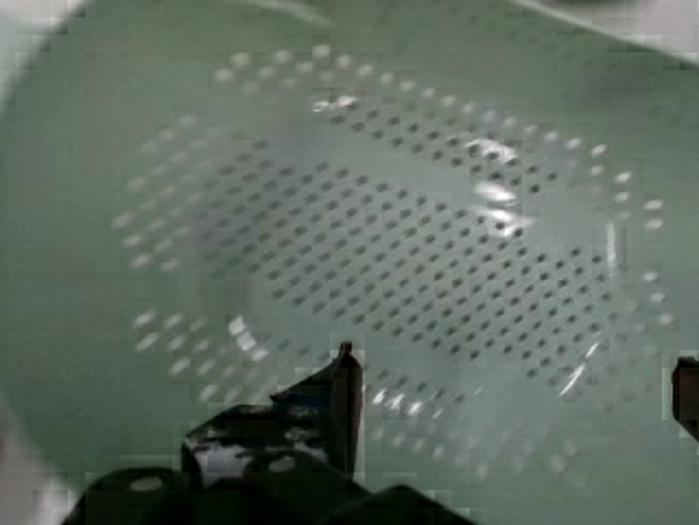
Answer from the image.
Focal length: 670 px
Estimate the camera's range to the spot at (346, 386). Answer: 13.9 centimeters
Tell me the distance from the camera to the spot at (339, 442). Answer: 11.6 centimeters
Which is closer to where the photo was taken from, the spot at (320, 469) or the spot at (315, 357)? Answer: the spot at (320, 469)
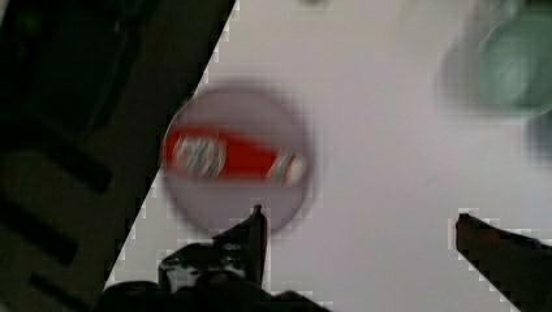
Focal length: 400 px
Estimate the camera's range to the spot at (225, 261). Answer: 11.2 centimeters
Tell me the distance from the camera to the spot at (130, 295). Answer: 9.4 centimeters
Which is closer to where the photo was taken from, the spot at (526, 278) or the spot at (141, 268)? Answer: the spot at (526, 278)
